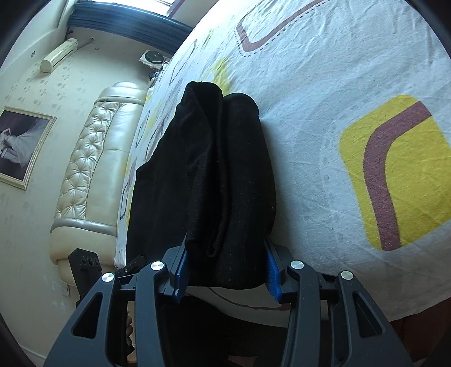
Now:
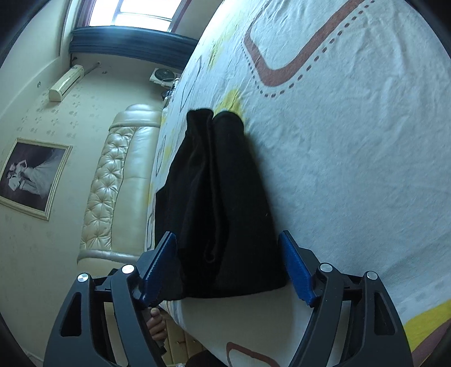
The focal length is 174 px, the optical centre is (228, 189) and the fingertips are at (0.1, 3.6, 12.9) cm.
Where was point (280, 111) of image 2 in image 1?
[252, 62]
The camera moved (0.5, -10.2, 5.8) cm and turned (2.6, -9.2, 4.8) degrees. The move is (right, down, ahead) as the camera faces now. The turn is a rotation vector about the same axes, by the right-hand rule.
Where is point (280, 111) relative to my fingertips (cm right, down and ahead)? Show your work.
Same point in image 1: (252, 62)
Lens distortion: too large to triangulate
Estimated depth: about 13.2 cm
Right of the camera: about 4.5 cm
Down from the camera: about -6.6 cm
Offset = (right, down, depth) - fingertips = (4.5, -6.6, 13.2) - (0.1, 3.6, 12.9) = (4.4, -10.2, 0.3) cm
Would closing now pinch that exact spot? no
